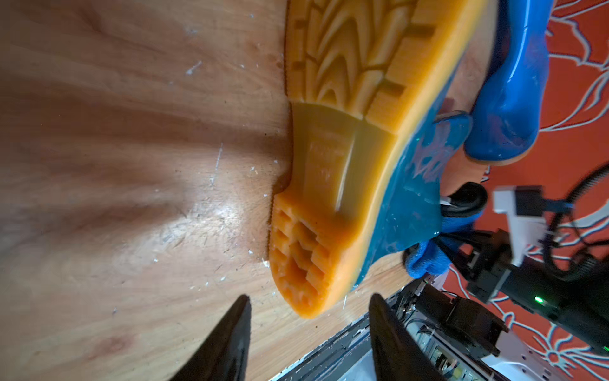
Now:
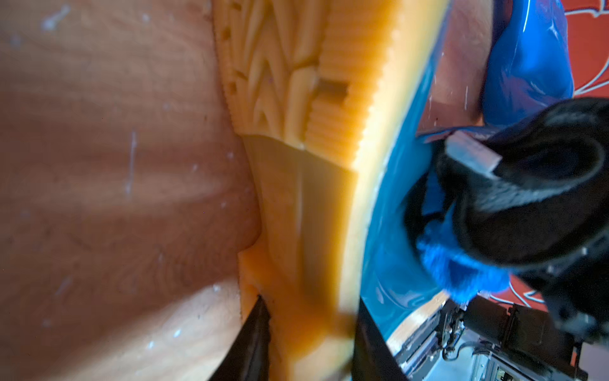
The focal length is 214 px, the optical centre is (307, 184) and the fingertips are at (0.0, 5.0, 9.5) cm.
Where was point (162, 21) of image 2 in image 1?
[251, 68]
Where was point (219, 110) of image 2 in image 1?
[275, 130]
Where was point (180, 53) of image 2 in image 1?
[257, 90]
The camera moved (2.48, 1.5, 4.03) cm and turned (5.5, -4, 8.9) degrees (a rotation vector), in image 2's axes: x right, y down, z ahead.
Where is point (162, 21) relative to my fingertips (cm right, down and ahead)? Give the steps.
Match in image 1: (251, 68)
Lens distortion: small
Without the rotation = (251, 68) rotated by (-5.5, 4, -8.9) degrees = (254, 103)
Shift in x = 254 - 162 = 92 px
Pixels from centre = 254 - 307 = -53 px
Depth = (focal length * move right - pixels from centre * move ahead) / shift = (214 * 2.48 - (-53) * 4.03) / 92 = (530.72 - (-213.59)) / 92 = 744.31 / 92 = 8.1 cm
Right of the camera: about -5.5 cm
Down from the camera: about -5.8 cm
Offset = (right, down, depth) - fingertips = (-5.5, -5.8, 8.1) - (0.0, 5.0, 9.5) = (-5.5, -10.8, -1.4) cm
Is that point where the fingertips would close? no
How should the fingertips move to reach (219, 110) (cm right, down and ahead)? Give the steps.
Match in image 1: (275, 130)
Lens distortion: small
Without the rotation = (275, 130) rotated by (-5.5, 4, -8.9) degrees = (284, 156)
Shift in x = 284 - 219 = 65 px
Pixels from centre = 284 - 307 = -23 px
Depth = (focal length * move right - pixels from centre * move ahead) / shift = (214 * 2.48 - (-23) * 4.03) / 65 = (530.72 - (-92.69)) / 65 = 623.41 / 65 = 9.6 cm
Right of the camera: about -4.0 cm
Down from the camera: about -3.1 cm
Offset = (right, down, depth) - fingertips = (-4.0, -3.1, 9.6) - (0.0, 5.0, 9.5) = (-4.0, -8.1, 0.1) cm
Is that point where the fingertips would close? no
